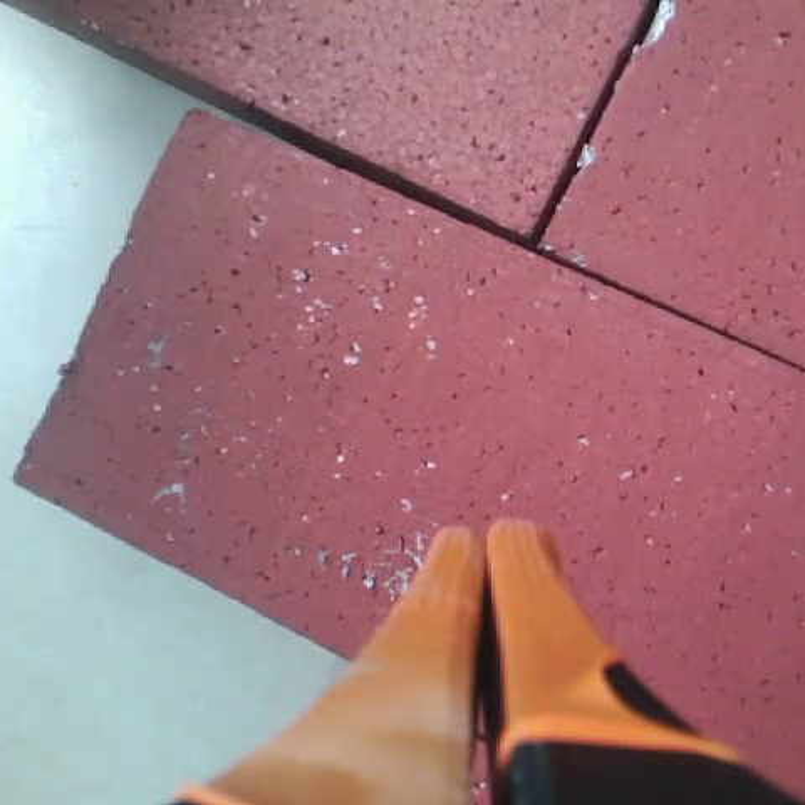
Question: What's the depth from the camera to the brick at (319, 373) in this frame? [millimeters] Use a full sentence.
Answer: In camera coordinates, the brick at (319, 373) has a depth of 227mm.

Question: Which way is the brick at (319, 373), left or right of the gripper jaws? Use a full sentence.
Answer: The side of the gripper that the brick at (319, 373) is on is the left.

